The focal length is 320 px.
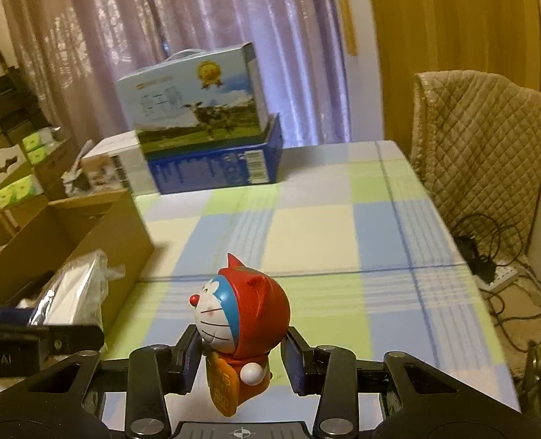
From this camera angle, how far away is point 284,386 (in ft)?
1.02

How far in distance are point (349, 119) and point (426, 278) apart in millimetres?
1303

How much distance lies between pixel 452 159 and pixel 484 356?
55.4 centimetres

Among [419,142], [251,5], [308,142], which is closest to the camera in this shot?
[419,142]

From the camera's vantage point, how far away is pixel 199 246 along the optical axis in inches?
21.55

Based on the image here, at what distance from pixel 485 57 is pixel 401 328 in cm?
72.4

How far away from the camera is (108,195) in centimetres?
49.3

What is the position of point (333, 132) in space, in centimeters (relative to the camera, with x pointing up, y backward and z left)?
(45.2, -160.1, -32.7)

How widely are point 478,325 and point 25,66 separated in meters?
2.48

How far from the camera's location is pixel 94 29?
135.7cm

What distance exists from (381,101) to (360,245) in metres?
0.46

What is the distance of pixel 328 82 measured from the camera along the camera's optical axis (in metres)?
1.45

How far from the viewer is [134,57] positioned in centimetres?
147.2

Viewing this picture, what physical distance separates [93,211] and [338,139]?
4.433 ft

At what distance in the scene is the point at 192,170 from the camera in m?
0.68

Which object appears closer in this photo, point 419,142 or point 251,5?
point 419,142

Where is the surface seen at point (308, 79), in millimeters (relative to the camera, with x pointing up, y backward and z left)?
(681, -1463, -194)

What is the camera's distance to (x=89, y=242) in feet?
1.26

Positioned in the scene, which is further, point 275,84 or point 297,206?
point 275,84

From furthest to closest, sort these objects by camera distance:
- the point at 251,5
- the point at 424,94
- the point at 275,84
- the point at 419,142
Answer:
the point at 275,84
the point at 251,5
the point at 419,142
the point at 424,94

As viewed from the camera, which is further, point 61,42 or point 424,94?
point 61,42

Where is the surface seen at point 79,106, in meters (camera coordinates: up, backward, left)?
(0.729, -1.634, 1.133)

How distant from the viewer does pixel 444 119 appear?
66.9 centimetres
